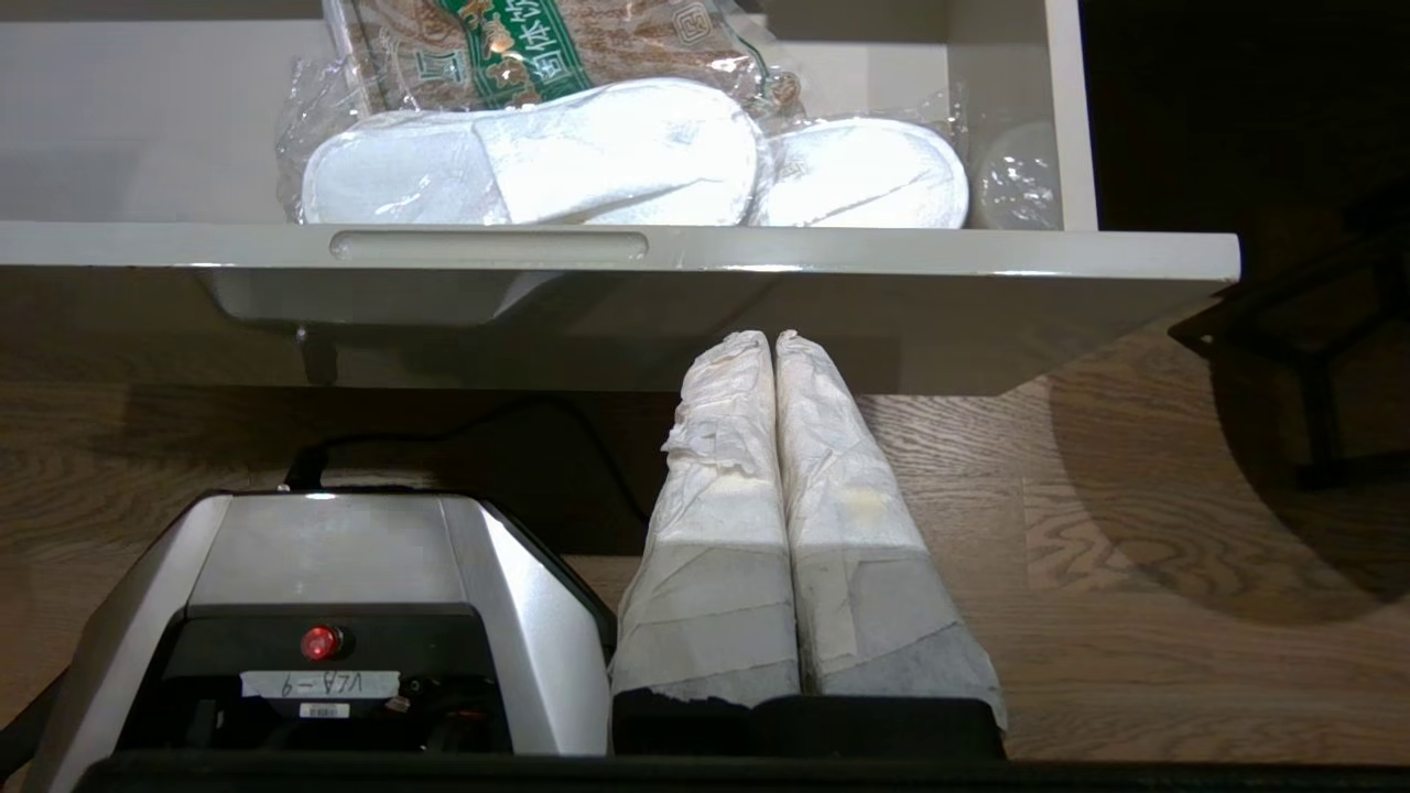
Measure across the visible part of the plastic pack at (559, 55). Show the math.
Real size: about 29.9 cm
Edge pixels: (339, 52), (785, 60)
Size in pixels = sqrt((785 - 339)^2 + (60 - 52)^2) = 446 px
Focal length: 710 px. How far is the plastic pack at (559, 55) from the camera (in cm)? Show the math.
Distance = focal length * real size / size in pixels = 710 * 29.9 / 446 = 47.6 cm
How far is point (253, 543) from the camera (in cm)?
58.5
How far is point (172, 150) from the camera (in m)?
0.501
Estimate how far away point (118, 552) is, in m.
0.830
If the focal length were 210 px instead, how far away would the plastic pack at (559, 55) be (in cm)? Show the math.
Distance = focal length * real size / size in pixels = 210 * 29.9 / 446 = 14.1 cm
